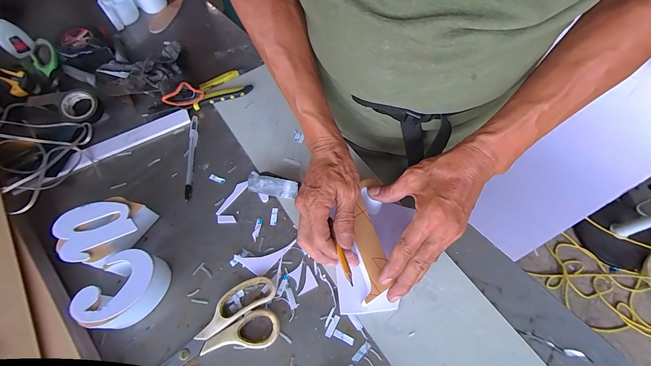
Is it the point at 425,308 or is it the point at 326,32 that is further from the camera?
the point at 425,308

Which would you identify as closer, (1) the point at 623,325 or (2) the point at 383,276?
(2) the point at 383,276

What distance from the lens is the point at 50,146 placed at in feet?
1.458

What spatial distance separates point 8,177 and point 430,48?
58.4cm

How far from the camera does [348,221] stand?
1.081 ft

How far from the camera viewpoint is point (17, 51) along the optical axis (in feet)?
1.851

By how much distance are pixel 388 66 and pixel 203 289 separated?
0.337 m

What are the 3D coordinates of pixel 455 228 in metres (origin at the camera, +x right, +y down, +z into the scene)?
(0.130, 0.046, 0.295)

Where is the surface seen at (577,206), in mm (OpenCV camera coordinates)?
(744, 70, 870)

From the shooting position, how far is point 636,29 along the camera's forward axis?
25.5cm

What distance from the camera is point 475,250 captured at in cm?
39.1

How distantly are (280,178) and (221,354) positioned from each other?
0.724 ft

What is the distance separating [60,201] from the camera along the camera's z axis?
414 millimetres

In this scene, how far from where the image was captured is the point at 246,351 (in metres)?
0.337

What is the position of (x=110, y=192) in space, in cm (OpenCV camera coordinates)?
(-31.3, 1.4, 42.9)

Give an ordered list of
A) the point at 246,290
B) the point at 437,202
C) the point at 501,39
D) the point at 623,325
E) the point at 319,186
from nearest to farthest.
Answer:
the point at 501,39 → the point at 437,202 → the point at 319,186 → the point at 246,290 → the point at 623,325

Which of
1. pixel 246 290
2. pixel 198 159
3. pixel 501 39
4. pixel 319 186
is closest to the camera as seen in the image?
pixel 501 39

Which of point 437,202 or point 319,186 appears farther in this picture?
point 319,186

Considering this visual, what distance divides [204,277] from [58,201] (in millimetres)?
241

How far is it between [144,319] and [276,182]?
0.751 feet

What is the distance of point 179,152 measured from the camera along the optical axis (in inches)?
18.26

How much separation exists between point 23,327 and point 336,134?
1.389ft

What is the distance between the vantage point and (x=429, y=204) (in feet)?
0.958
